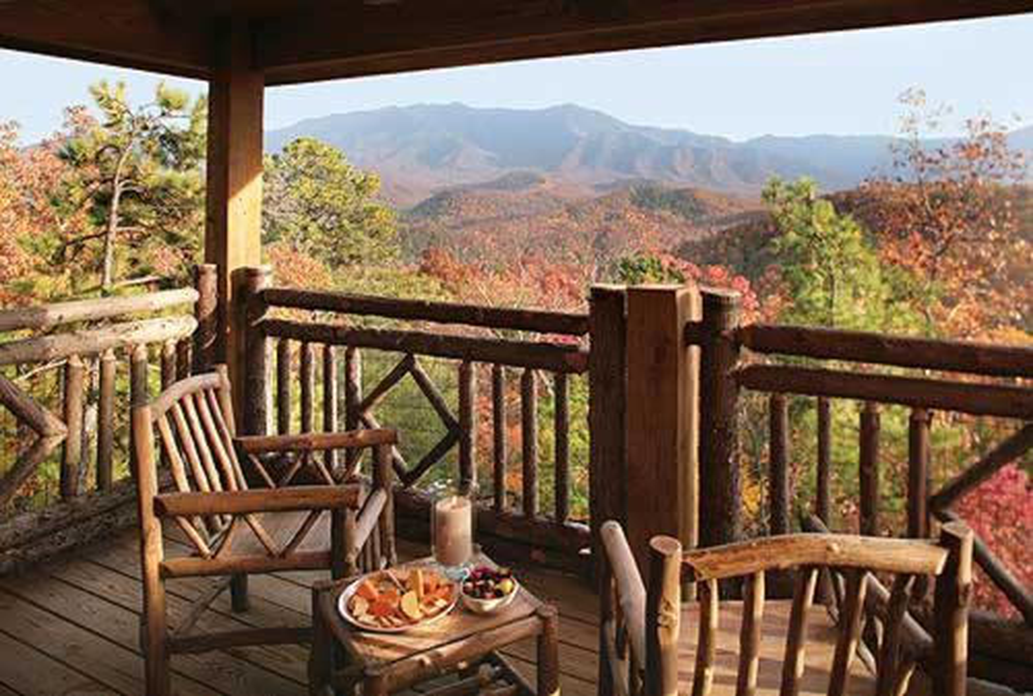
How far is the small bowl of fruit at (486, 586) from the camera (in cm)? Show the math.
Opposite edges: (460, 588), (518, 588)
Physical size ≈ 13.2 cm
Size in pixels = 518 - 460 = 58 px
Focal length ≈ 840 px
Depth = focal length × physical size / size in pixels = 840 × 13.2 / 58 = 191.2 cm
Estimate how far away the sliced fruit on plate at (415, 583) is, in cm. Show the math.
Opposite edges: (415, 568), (418, 597)
Physical size ≈ 6.6 cm
Size in pixels = √((418 - 415)² + (597 - 568)²) = 29 px
Depth = focal length × physical size / size in pixels = 840 × 6.6 / 29 = 191.2 cm
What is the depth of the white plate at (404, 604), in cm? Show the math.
Opposite edges: (336, 605), (458, 595)
Physical size ≈ 26.8 cm
Size in pixels = √((458 - 336)² + (605 - 595)²) = 122 px
Depth = focal length × physical size / size in pixels = 840 × 26.8 / 122 = 184.5 cm
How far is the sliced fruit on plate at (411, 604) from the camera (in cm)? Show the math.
Opposite edges: (406, 591), (415, 622)
Physical size ≈ 6.9 cm
Size in pixels = √((415 - 406)² + (622 - 591)²) = 32 px
Depth = focal length × physical size / size in pixels = 840 × 6.9 / 32 = 181.1 cm
